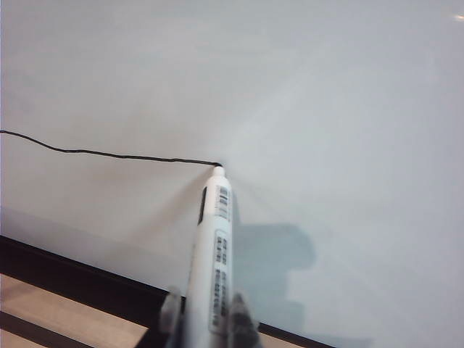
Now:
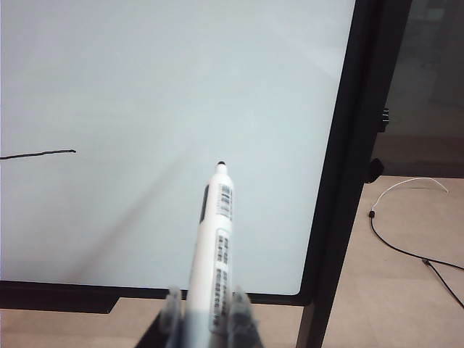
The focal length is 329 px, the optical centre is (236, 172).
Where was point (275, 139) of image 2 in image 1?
out of view
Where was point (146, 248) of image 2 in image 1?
[289, 295]
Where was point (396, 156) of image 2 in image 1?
out of view
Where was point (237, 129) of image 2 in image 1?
out of view
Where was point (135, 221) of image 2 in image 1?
[281, 264]
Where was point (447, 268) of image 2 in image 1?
out of view
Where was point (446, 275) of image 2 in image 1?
out of view
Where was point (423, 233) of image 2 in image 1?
out of view
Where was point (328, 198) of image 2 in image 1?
out of view
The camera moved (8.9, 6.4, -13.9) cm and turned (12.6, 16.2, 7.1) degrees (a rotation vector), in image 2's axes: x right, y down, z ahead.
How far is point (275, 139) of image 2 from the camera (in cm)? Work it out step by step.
In image 1: out of view, so can't triangulate
Estimated depth ≈ 30.7 cm
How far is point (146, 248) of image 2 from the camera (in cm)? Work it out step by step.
In image 1: (289, 295)
Lens distortion: small
With the camera's turn undone = (289, 295) rotated by (-12.6, -16.2, -7.1) degrees = (217, 382)
Shift in y = 382 - 248 = 134 px
Pixels from centre = 382 - 172 = 210 px
Depth = (focal length * move down - pixels from centre * move ahead) / shift = (329 * 6.4 - 210 * (-13.9)) / 134 = (2105.6 - (-2919)) / 134 = 5024.6 / 134 = 37.5 cm
